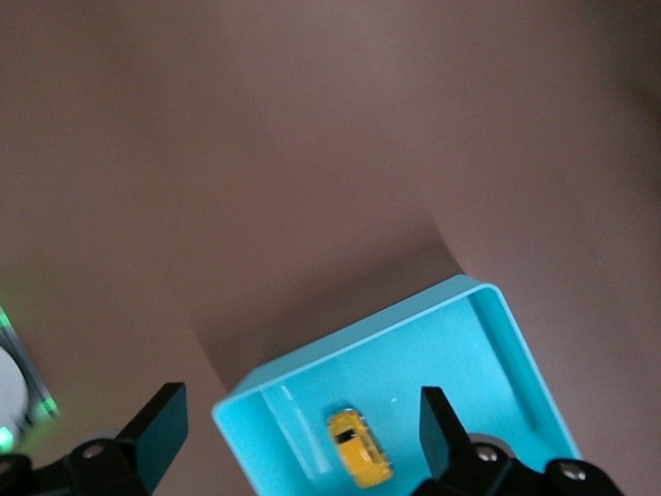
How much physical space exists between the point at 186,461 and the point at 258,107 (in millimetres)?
478

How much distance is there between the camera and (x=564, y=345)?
476mm

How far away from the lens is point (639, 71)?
16.89 inches

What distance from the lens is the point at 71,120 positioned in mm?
494

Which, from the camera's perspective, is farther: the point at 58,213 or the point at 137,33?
the point at 58,213

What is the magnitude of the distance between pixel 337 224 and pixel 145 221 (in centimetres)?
24.4

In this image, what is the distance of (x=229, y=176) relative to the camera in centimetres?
48.5

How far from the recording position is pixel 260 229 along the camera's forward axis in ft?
1.611

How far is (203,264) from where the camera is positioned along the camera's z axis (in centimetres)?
50.4

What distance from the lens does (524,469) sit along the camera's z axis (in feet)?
0.343

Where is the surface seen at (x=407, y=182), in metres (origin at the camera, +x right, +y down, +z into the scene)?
(0.087, -0.079, 0.467)

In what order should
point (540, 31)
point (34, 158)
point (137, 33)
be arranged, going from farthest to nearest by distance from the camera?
point (34, 158), point (137, 33), point (540, 31)

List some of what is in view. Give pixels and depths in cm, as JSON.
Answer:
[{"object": "yellow beetle car", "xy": [359, 446], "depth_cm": 47.5}, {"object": "turquoise bin", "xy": [351, 337], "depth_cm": 41.9}]

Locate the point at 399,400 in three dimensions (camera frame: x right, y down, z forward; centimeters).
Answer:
(8.4, 19.1, 50.6)

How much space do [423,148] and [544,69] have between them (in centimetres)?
15.4

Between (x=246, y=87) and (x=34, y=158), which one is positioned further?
(x=34, y=158)

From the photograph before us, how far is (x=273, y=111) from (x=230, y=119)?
52 millimetres

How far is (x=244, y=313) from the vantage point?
0.508m
